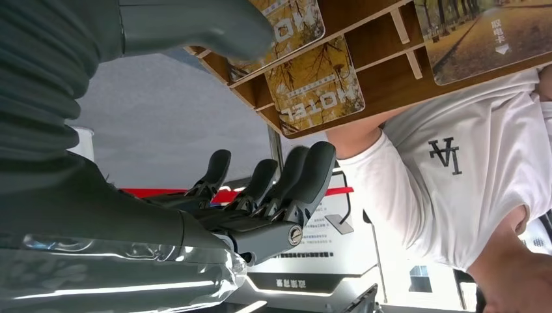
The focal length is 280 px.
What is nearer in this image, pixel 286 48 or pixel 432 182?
pixel 286 48

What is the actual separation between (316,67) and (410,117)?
17.11 inches

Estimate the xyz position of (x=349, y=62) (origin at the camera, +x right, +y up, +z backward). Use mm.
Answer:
(36, 47, -133)

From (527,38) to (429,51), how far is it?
1.22 inches

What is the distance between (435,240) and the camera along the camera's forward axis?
47.0cm

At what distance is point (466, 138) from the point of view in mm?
467

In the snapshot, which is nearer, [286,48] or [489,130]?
[286,48]

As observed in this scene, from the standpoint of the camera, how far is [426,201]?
0.465 meters

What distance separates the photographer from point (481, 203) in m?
0.473

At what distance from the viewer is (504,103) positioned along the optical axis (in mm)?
481

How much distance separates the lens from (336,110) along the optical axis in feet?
0.463

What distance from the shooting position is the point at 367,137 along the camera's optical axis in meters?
0.427

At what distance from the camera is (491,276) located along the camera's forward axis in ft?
1.549

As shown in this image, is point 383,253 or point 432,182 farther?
point 383,253

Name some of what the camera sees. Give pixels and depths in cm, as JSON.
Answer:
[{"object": "cards", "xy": [317, 87], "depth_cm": 14.3}]

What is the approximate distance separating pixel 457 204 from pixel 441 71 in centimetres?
44.2

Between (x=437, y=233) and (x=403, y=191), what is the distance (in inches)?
3.83

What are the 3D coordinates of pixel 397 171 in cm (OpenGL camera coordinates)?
(19.8, -1.9, -45.4)
